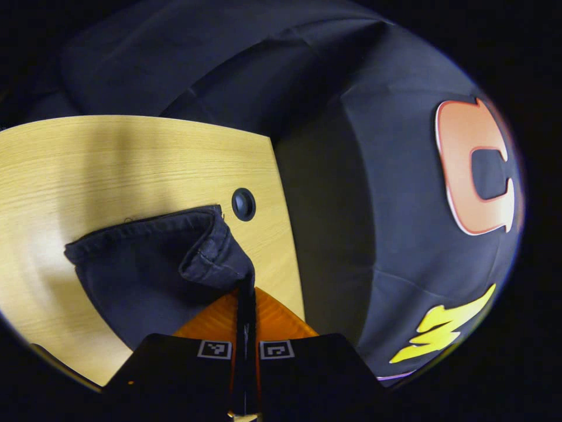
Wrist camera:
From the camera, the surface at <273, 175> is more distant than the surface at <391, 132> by 4.7in.
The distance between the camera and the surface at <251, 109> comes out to 14.9in.
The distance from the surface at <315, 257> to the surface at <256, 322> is 13.3in.
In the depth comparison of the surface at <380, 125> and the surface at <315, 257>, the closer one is the surface at <380, 125>.
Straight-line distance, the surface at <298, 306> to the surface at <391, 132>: 19.3in.
